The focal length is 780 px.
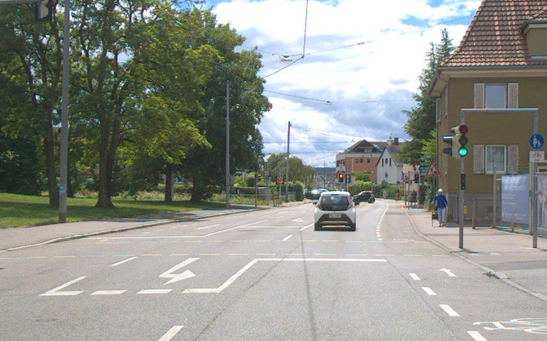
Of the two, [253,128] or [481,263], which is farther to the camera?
[253,128]

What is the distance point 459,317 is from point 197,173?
57.4 meters

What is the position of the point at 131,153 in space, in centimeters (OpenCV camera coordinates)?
(-999, -110, 5572)

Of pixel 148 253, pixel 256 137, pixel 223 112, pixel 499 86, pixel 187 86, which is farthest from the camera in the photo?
pixel 256 137

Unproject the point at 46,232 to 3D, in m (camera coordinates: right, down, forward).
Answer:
(-8.78, 2.31, 30.76)

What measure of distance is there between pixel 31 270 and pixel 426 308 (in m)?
9.77

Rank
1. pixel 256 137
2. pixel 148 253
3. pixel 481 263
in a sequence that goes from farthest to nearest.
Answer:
pixel 256 137 → pixel 148 253 → pixel 481 263

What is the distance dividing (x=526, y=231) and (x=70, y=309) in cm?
2007

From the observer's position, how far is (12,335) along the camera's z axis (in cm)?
906

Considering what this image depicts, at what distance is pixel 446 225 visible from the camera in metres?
33.6

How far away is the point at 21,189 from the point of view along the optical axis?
2966 inches

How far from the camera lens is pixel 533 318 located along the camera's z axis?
9492 mm

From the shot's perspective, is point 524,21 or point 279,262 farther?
point 524,21

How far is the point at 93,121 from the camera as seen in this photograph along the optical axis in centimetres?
4441

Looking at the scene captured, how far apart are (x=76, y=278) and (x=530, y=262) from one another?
9362 millimetres

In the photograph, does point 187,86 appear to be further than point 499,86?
Yes

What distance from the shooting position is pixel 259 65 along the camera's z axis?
7560 centimetres

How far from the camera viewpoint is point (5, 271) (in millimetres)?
17298

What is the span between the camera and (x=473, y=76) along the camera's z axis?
35734mm

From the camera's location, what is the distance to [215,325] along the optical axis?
923 centimetres

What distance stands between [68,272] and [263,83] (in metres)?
58.5

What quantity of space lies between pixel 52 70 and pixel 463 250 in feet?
120

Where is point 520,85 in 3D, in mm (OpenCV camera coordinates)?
(11436, -3765, 35759)
